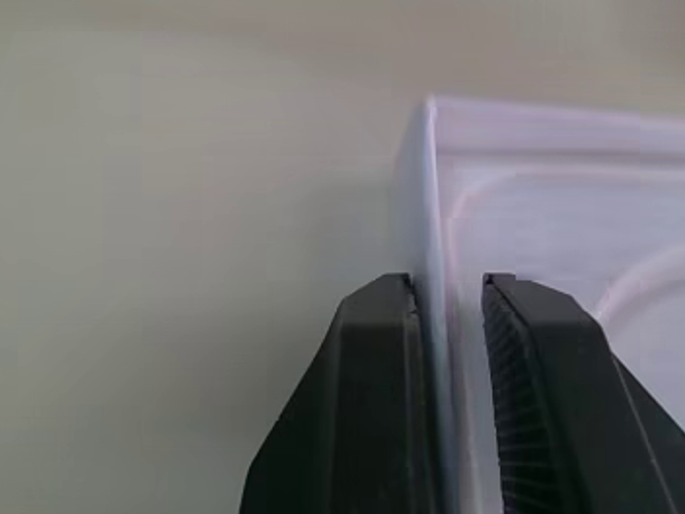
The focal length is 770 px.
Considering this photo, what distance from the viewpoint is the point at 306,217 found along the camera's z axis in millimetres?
122

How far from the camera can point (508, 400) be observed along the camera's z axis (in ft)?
0.248

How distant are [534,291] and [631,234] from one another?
37mm

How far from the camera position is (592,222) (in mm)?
113

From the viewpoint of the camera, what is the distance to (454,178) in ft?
0.362

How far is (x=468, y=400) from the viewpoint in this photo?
3.65 inches

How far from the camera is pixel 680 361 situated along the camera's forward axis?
0.110 m

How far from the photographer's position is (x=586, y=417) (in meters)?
0.064

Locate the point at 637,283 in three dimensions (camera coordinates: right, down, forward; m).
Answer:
(0.044, 0.004, 0.112)

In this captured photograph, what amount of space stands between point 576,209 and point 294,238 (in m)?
0.043

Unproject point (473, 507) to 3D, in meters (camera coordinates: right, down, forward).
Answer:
(0.015, 0.028, 0.085)

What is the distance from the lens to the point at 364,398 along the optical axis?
6.7 centimetres

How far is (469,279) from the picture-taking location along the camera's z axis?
105 mm

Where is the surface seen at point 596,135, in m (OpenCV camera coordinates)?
(0.039, -0.018, 0.114)
